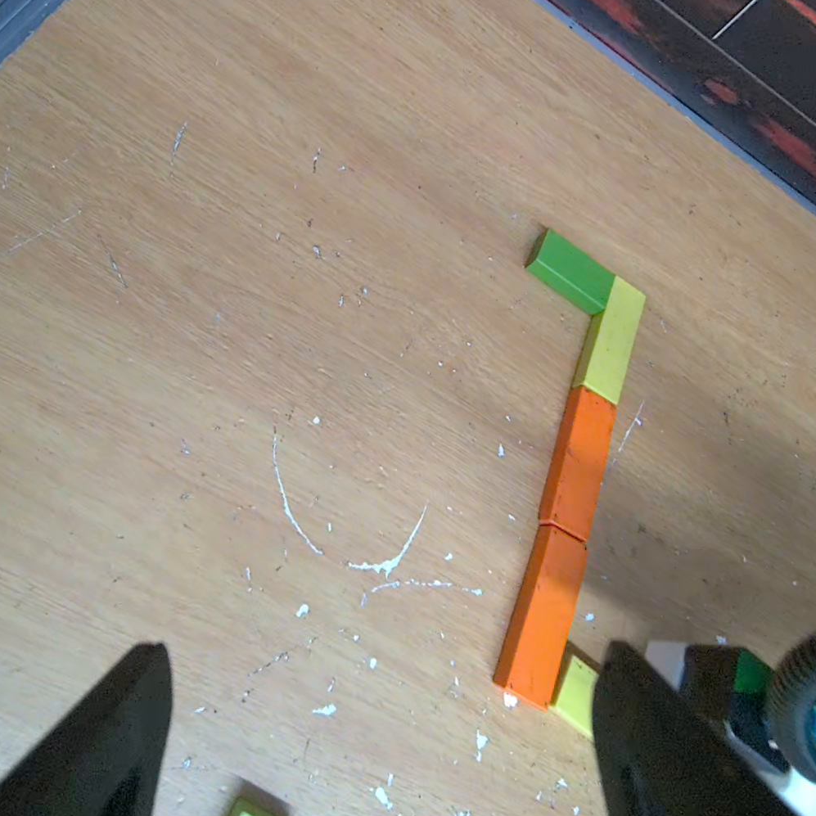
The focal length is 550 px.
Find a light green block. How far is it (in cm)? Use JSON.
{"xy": [572, 273], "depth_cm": 38.9}
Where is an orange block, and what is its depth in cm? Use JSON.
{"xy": [556, 570], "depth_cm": 32.4}
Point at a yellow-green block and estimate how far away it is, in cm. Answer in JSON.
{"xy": [610, 338], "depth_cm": 38.6}
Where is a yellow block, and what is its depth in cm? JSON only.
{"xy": [577, 678], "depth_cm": 31.7}
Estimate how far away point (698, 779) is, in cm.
6.7
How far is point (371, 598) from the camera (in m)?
0.299
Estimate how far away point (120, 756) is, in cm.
7.7
